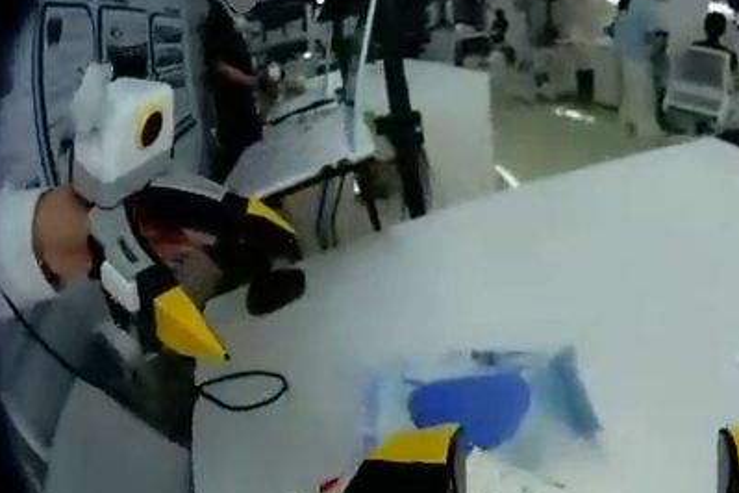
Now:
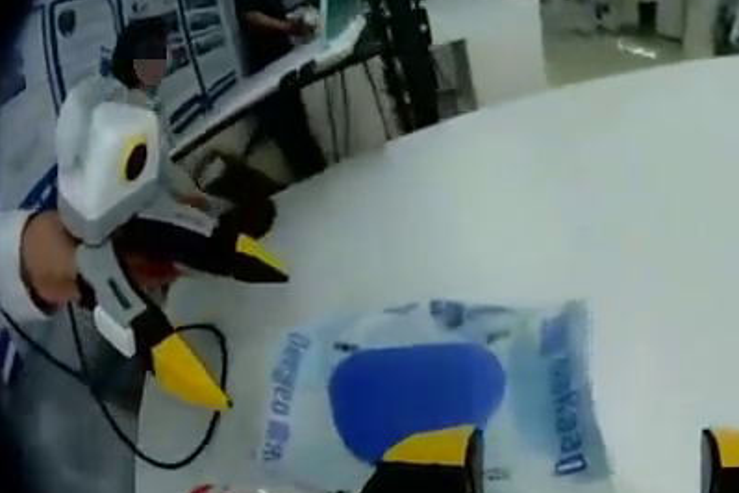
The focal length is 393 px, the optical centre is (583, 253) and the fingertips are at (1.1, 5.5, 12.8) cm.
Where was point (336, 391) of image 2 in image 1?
[414, 411]
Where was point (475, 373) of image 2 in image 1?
[513, 395]
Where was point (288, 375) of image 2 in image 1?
[371, 403]
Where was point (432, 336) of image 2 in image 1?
[477, 371]
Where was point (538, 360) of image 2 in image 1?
[550, 387]
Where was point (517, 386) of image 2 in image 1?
[541, 398]
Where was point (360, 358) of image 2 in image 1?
[427, 389]
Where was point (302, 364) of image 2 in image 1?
[381, 395]
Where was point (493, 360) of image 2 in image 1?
[524, 386]
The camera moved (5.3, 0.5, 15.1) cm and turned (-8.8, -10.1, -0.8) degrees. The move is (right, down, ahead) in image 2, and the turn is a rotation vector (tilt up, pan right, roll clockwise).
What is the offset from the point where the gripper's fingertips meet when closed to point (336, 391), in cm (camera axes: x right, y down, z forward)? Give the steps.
Same point in image 1: (414, 411)
Lens distortion: too large to triangulate
Estimated depth ≈ 18.9 cm
Right of the camera ≈ -14.7 cm
Down from the camera ≈ 8.3 cm
From the fingertips = (right, down, depth) - fingertips = (-14.7, 8.3, 18.9) - (1.1, 5.5, 12.8) = (-15.8, 2.8, 6.1) cm
Between the fingers? no
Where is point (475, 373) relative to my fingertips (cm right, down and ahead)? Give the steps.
Same point in image 1: (513, 395)
Lens distortion: small
Corrected for the turn = (513, 395) rotated by (8.8, 10.1, 0.8) degrees = (583, 328)
Disparity in x = 583 - 475 = 108 px
Pixels from centre = 583 - 583 = 0 px
Depth = (focal length * move right - pixels from centre * move ahead) / disparity = (393 * 5.3 - 0 * 15.1) / 108 = (2082.9 - 0) / 108 = 2082.9 / 108 = 19.3 cm
Right of the camera ≈ -5.7 cm
Down from the camera ≈ 6.3 cm
From the fingertips = (right, down, depth) - fingertips = (-5.7, 6.3, 19.3) - (1.1, 5.5, 12.8) = (-6.8, 0.8, 6.5) cm
Between the fingers? no
